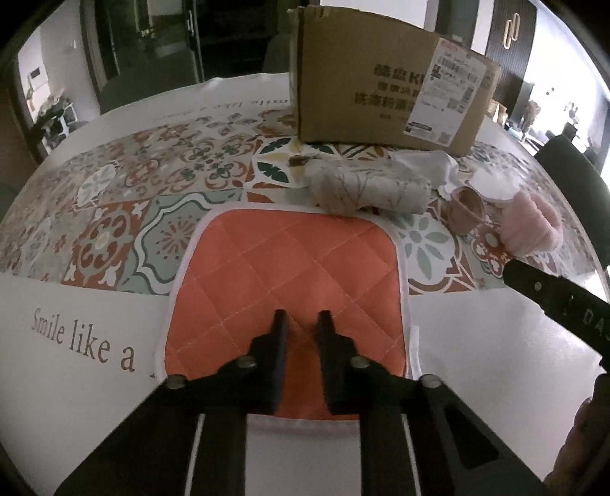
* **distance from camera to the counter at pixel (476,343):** 5 in
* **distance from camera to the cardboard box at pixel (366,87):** 7 in
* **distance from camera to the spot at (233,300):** 5 in
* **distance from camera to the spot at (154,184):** 8 in
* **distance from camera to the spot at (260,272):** 6 in
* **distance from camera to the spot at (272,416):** 4 in
